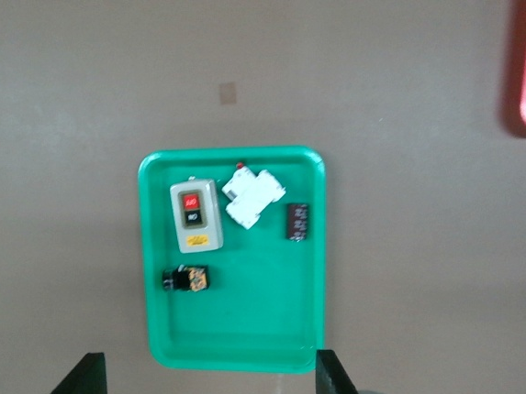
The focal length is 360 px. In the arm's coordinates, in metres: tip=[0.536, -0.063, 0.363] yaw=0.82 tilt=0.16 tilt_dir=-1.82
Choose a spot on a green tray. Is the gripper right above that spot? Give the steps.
Green tray: at (241, 321)
Going straight down, the gripper lands at: (263, 224)
Gap right in the picture ≈ -0.034 m
Gap up in the picture ≈ -0.152 m
Picture right, in the arm's axes = (cos(yaw), sin(yaw)) = (cos(0.82), sin(0.82)) = (0.682, 0.731)
Picture up, in the arm's axes = (-sin(yaw), cos(yaw)) = (-0.731, 0.682)
Move = gap right · picture right + gap up · picture up = -0.034 · (0.682, 0.731) + (-0.152) · (-0.731, 0.682) = (0.088, -0.129) m
Target = tip + move = (0.536, -0.063) + (0.088, -0.129) = (0.624, -0.192) m
Distance to move = √(0.088² + (-0.129)²) = 0.156 m
Lined up (within 0.02 m)? 0.156 ≥ 0.02, so no
